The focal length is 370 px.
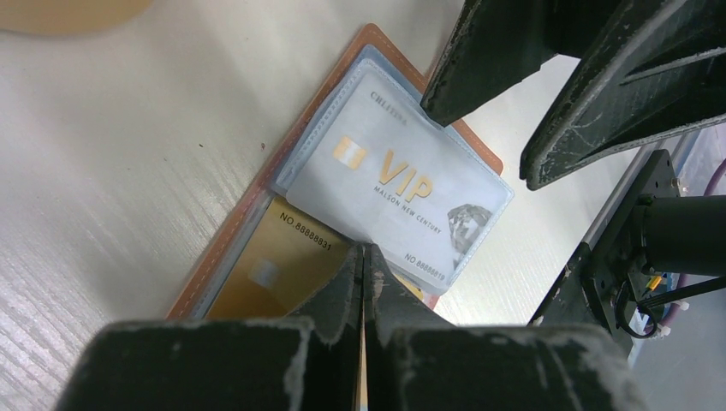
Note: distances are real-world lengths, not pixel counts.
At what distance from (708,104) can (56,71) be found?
19.5cm

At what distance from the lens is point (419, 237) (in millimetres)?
161

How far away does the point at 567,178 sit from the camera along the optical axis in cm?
26.4

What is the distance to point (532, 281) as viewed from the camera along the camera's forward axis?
0.767 feet

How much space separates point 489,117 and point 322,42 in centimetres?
10.9

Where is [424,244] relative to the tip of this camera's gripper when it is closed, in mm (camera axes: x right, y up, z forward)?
(26, 2, 14)

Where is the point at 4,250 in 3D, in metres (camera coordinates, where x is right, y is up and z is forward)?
(-0.096, -0.011, 0.096)

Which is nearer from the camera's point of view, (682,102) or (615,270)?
(682,102)

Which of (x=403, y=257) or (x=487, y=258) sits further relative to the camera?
(x=487, y=258)

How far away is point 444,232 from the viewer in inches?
6.63

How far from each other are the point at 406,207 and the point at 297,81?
6.8 cm

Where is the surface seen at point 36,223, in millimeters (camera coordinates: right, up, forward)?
(-91, -5, 100)

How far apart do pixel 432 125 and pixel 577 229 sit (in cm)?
16.7

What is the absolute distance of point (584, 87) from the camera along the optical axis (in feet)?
0.32

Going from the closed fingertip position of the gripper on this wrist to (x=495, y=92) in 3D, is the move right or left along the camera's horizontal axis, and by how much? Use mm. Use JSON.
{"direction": "right", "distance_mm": 54}

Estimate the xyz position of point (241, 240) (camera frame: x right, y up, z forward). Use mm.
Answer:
(-43, -11, 126)

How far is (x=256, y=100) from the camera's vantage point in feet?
0.45

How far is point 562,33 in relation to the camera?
15.8 centimetres

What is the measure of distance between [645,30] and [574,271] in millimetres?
209

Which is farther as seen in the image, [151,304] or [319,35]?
[319,35]

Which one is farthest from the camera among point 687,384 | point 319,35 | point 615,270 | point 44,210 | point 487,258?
point 687,384

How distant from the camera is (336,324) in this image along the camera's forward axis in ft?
0.24

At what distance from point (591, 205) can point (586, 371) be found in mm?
296

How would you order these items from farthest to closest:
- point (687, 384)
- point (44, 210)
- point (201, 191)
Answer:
point (687, 384), point (201, 191), point (44, 210)

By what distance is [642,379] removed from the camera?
32.1cm

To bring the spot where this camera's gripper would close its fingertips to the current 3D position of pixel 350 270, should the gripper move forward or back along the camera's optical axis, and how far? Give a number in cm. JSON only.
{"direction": "back", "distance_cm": 3.8}

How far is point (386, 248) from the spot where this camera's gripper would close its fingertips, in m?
0.01
